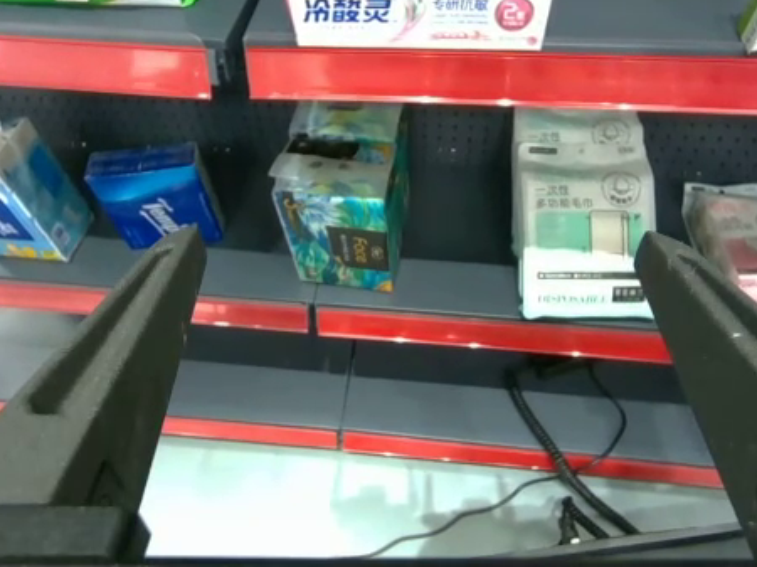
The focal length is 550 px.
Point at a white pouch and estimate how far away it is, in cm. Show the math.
Pixel: (582, 214)
Edge pixels: (585, 143), (585, 317)
Span in the image = 317 - 143 = 174 px
True span ≈ 23.9 cm
Distance = focal length * true span / span in the image = 550 * 23.9 / 174 = 75.5 cm
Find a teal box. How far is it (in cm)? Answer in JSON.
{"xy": [342, 189], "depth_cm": 62.3}
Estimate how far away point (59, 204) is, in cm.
79.0
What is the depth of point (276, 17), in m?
0.447
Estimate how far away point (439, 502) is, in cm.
109.0
